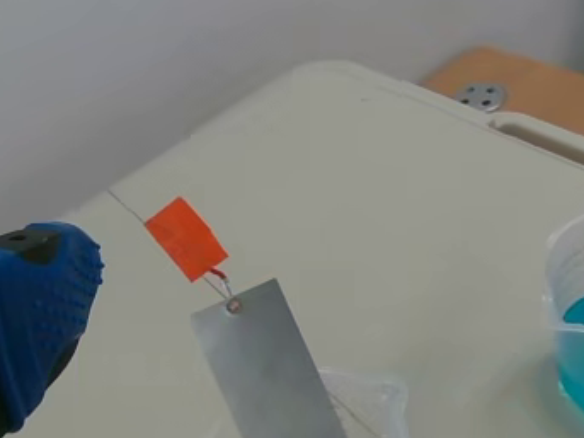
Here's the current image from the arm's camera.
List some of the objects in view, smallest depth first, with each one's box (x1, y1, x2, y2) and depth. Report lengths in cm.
orange tag: [145, 198, 228, 281], 28.8 cm
metal plate: [455, 84, 507, 112], 96.2 cm

